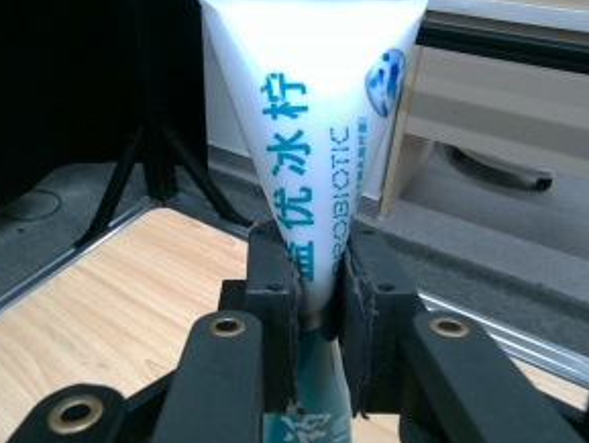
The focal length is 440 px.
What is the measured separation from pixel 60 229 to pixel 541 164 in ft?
4.84

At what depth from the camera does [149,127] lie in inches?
54.05

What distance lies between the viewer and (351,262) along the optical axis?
0.291 feet

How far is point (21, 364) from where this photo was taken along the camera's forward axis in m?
0.38

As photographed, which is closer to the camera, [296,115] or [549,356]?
[296,115]

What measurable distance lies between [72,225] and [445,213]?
128.4 cm

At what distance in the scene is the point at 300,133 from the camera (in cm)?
7.5

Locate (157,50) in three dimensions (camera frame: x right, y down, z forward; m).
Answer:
(-0.388, -0.485, 1.241)

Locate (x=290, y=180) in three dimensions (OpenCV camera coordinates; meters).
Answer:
(-0.001, -0.007, 0.080)

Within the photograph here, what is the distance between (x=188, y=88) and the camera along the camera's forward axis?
140.6cm

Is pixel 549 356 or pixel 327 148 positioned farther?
pixel 549 356

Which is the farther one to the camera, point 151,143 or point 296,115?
point 151,143

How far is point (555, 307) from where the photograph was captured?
1256 millimetres

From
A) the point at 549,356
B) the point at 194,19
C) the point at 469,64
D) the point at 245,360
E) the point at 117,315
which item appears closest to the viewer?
the point at 245,360

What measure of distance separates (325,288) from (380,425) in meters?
0.31

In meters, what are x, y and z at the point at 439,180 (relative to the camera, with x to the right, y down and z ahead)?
(0.557, -0.157, 1.745)

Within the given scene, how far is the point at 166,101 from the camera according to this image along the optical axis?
4.501 feet

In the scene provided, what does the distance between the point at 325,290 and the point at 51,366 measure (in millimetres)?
377

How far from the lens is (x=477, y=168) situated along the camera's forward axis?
71.97 inches

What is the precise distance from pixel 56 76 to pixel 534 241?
1.62 meters

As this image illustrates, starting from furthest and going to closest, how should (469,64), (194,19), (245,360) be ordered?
(194,19), (469,64), (245,360)

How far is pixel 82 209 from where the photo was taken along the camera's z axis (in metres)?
1.53

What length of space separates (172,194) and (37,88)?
0.53 m
